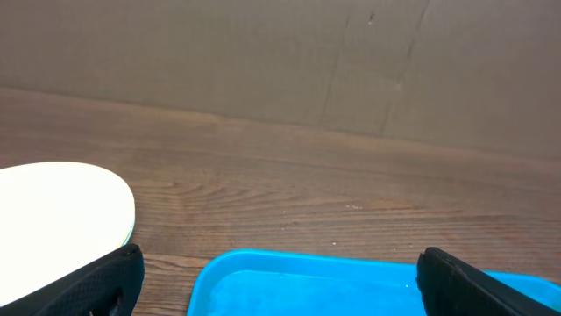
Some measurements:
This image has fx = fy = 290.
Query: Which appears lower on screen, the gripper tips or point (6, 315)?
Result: In the frame, point (6, 315) appears lower than the gripper tips.
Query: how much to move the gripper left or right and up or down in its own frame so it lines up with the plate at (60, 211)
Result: Move the gripper 22.4 centimetres to the left and 10.2 centimetres down.
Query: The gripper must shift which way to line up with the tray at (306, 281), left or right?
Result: right
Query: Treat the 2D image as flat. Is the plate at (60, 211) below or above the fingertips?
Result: In the 2D image, the plate at (60, 211) is above the fingertips.
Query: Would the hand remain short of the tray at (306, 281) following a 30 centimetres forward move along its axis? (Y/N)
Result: N
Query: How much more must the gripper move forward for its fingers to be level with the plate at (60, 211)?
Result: Still 16.3 centimetres.
